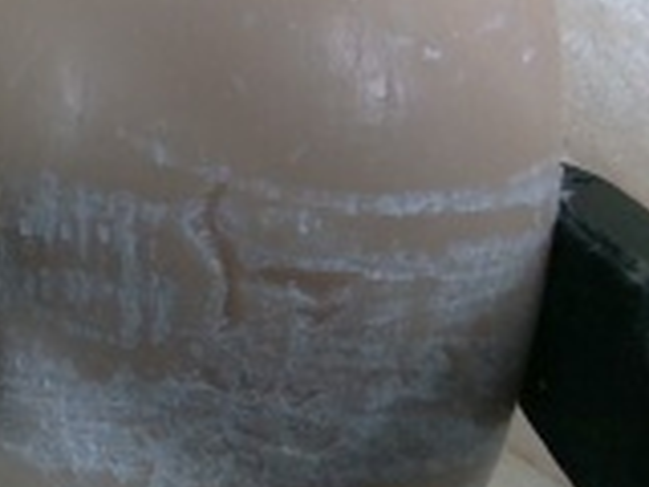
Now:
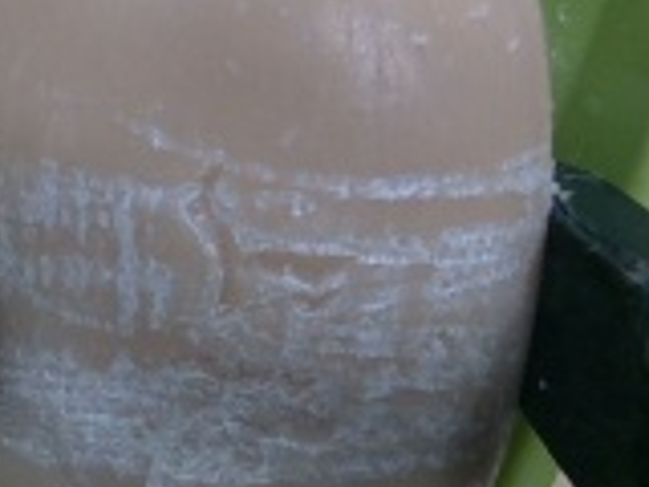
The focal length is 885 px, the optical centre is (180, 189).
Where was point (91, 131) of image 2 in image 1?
moved
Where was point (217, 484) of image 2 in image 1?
moved
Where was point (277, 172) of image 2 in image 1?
moved
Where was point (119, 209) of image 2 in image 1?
moved
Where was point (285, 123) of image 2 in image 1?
moved
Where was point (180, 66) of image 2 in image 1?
moved
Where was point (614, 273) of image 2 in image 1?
on the gripper
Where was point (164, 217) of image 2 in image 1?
moved
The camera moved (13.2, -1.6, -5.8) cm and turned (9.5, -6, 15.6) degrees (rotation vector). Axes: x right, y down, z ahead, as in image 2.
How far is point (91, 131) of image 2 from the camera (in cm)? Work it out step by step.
Match in image 1: it moved, so can't triangulate
Estimated depth ≈ 7.0 cm
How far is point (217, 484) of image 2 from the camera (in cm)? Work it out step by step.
Match in image 1: it moved, so can't triangulate
Estimated depth ≈ 7.7 cm
